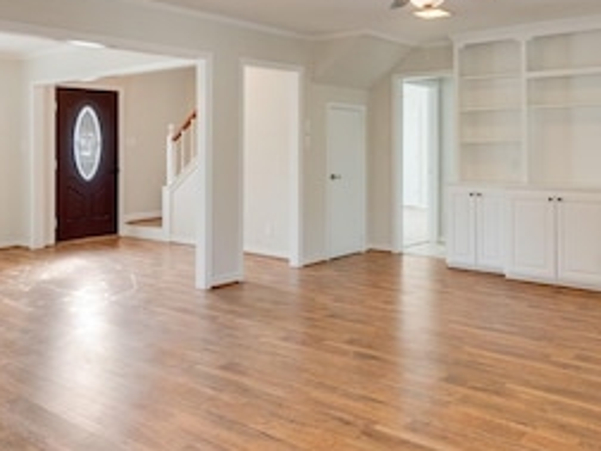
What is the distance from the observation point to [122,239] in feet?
29.9

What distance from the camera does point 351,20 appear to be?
18.9ft

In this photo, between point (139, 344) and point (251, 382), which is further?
point (139, 344)

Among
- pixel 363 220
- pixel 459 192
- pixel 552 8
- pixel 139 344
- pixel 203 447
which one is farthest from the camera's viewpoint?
pixel 363 220

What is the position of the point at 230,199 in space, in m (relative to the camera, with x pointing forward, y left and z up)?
(6.13, 0.67, 0.29)

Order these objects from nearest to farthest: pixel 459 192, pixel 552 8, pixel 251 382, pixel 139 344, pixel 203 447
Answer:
pixel 203 447
pixel 251 382
pixel 139 344
pixel 552 8
pixel 459 192

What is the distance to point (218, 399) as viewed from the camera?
3.45 metres

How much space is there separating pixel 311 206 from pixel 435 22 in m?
2.43

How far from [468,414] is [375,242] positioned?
4.79m

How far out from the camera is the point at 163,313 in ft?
16.9

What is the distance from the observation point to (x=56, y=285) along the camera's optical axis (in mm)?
6306

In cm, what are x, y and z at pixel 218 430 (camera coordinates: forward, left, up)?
(309, 37, -94)

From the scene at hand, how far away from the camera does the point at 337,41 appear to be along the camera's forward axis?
647 cm

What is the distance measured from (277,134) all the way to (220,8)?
223 cm

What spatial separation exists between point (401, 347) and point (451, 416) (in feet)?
3.53

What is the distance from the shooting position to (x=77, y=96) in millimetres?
8853

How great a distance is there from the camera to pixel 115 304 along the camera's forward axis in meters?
5.50

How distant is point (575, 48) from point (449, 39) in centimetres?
140

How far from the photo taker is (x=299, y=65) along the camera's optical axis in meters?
6.61

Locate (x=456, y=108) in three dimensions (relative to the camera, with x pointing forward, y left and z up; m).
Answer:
(6.66, -1.74, 1.32)

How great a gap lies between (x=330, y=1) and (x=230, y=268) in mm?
2723

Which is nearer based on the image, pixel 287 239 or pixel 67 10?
pixel 67 10

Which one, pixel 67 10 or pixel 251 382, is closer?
pixel 251 382
